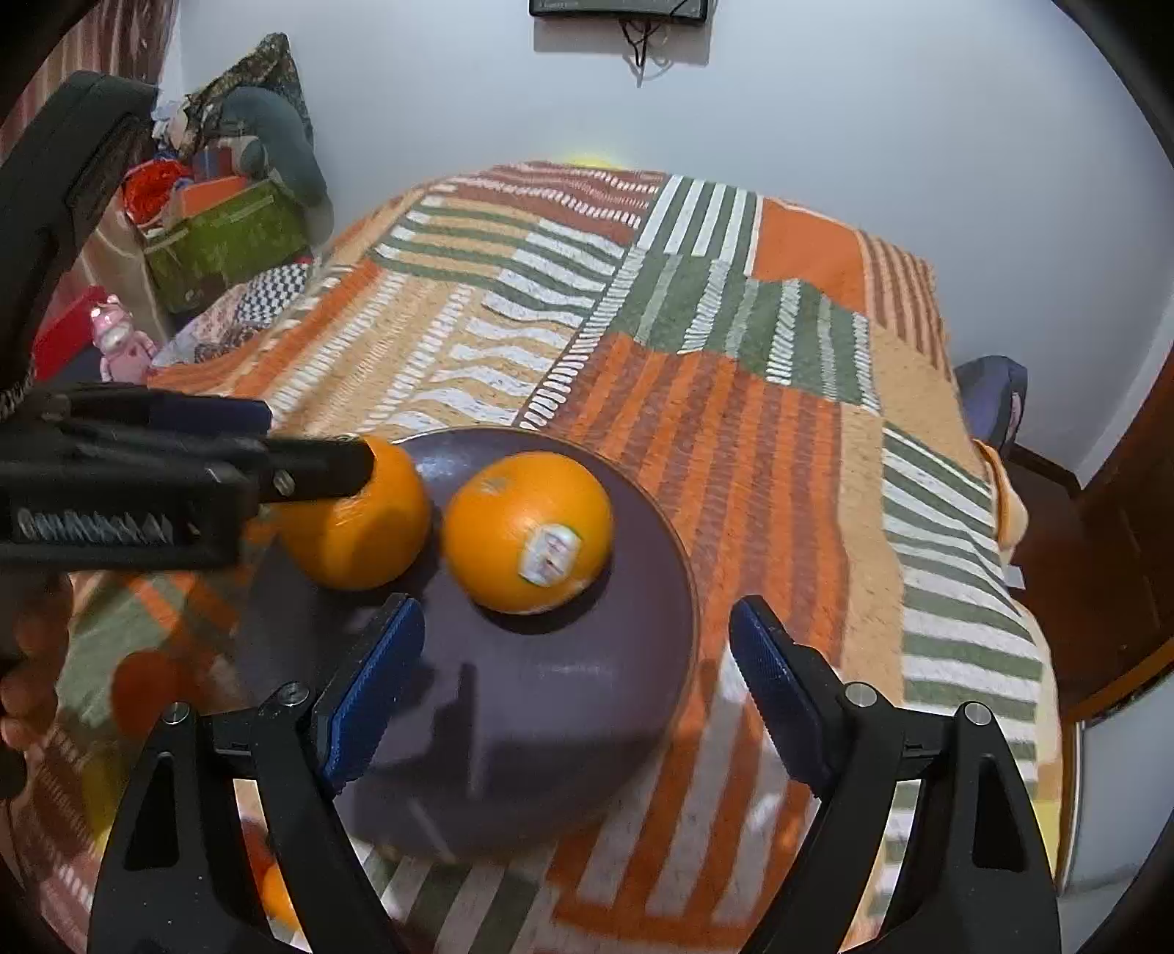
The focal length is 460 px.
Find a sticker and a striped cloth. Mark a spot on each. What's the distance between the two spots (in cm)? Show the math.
Sticker: pixel (552, 548), depth ≈ 14.2 cm
Striped cloth: pixel (743, 349), depth ≈ 27.9 cm
Difference in the image plane ≈ 16.3 cm
Depth difference = 27.9 - 14.2 = 13.7 cm
Straight-line distance = √(difference in the image plane² + depth difference²) = √(16.3² + 13.7²) = 21.3 cm
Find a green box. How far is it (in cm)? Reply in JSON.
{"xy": [254, 230], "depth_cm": 95.8}
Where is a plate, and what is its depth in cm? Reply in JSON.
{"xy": [519, 726], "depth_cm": 14.5}
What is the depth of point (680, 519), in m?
0.209
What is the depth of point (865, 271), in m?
0.339
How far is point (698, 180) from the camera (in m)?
0.401
